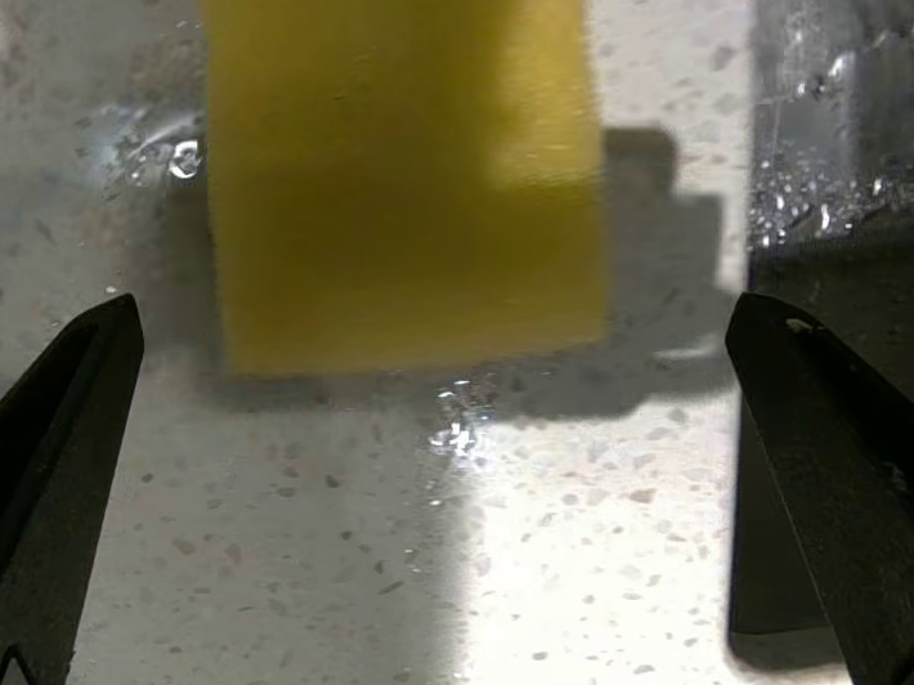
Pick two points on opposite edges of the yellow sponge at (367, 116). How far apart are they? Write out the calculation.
Actual span ≈ 5.8 cm
Edge pixels: (208, 131), (592, 96)
Apparent span = √((592 - 208)² + (131 - 96)²) = 386 px
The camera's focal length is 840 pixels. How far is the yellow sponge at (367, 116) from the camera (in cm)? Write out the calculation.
Distance = focal length · actual span / apparent span = 840 · 5.8 / 386 = 12.6 cm
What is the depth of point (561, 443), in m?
0.167
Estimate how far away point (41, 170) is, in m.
0.138
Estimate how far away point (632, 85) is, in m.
0.137
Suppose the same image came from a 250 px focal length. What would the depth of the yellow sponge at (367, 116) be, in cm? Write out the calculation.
Distance = focal length · actual span / apparent span = 250 · 5.8 / 386 = 3.8 cm
